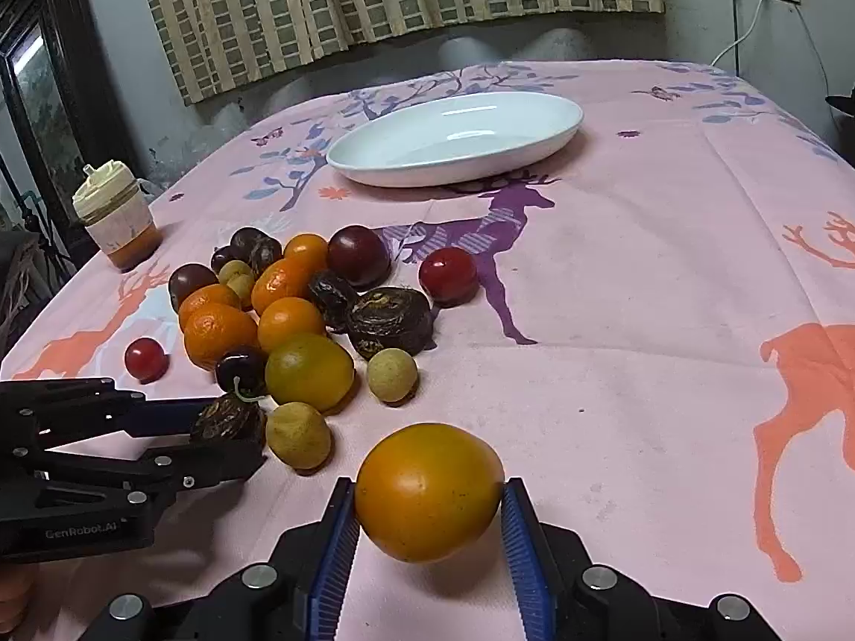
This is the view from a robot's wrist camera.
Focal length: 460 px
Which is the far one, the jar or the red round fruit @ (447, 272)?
The jar
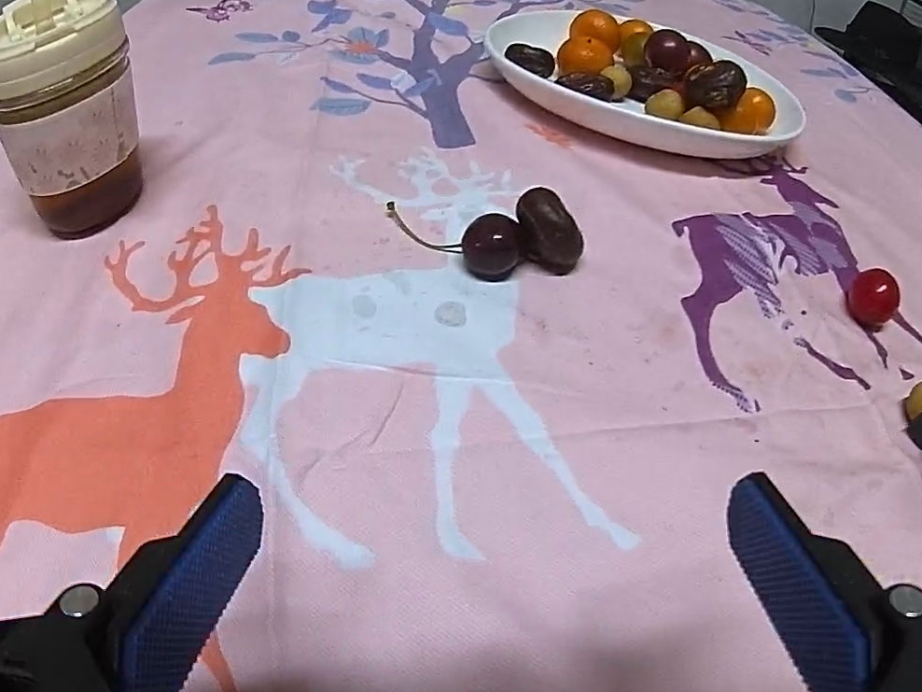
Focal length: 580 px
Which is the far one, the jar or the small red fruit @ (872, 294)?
The small red fruit
